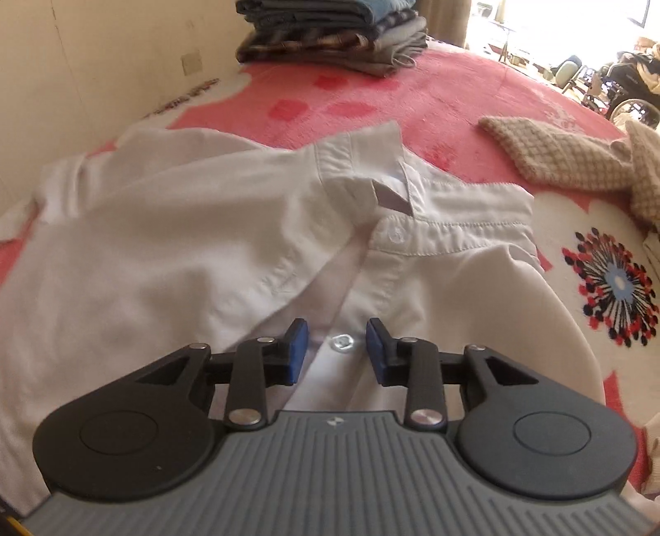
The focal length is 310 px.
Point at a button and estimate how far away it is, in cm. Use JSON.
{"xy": [342, 342], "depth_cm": 14.2}
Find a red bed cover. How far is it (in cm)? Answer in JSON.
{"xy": [412, 95], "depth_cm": 36.1}
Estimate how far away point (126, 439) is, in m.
0.044
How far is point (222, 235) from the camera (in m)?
0.182
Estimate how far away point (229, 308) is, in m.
0.147
